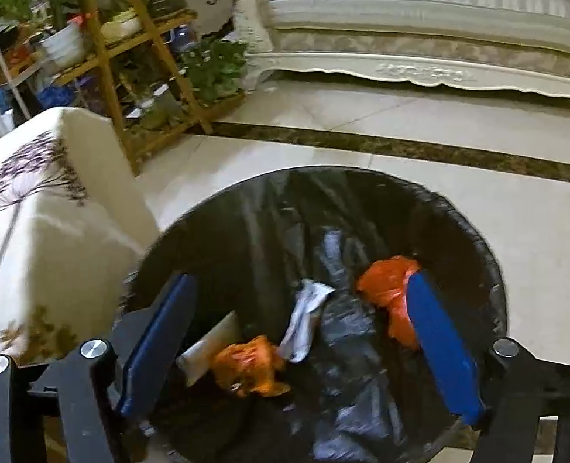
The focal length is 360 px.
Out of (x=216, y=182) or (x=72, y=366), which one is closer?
(x=72, y=366)

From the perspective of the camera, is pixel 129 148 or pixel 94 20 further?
pixel 129 148

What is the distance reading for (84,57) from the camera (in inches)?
38.74

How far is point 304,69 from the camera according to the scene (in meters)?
1.416

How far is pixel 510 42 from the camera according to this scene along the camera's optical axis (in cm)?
95.7

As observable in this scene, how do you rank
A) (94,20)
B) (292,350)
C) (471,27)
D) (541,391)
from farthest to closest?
(471,27) → (94,20) → (292,350) → (541,391)

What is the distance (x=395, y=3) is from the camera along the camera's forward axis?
102.6 cm

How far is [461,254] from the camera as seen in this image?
24.4 cm

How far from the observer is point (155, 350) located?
3.34 inches

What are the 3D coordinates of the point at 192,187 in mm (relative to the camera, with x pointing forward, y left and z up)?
(1201, 317, 145)

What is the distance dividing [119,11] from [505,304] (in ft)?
4.326

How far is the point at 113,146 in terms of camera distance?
0.475 meters

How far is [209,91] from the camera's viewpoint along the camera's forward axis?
129.6 cm

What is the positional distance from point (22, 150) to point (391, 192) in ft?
1.238

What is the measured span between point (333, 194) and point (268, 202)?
0.060m

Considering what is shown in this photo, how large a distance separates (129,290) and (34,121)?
0.281 m

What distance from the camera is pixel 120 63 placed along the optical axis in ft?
3.658

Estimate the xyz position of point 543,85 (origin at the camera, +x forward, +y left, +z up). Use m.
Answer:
(1.023, -0.978, 0.519)

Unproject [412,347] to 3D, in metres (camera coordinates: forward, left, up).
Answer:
(0.262, -0.098, -0.094)

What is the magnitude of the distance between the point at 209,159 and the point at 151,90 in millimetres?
377

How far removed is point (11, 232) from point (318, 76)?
1551 millimetres

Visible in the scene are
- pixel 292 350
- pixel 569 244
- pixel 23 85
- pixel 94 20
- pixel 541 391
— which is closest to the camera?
pixel 541 391
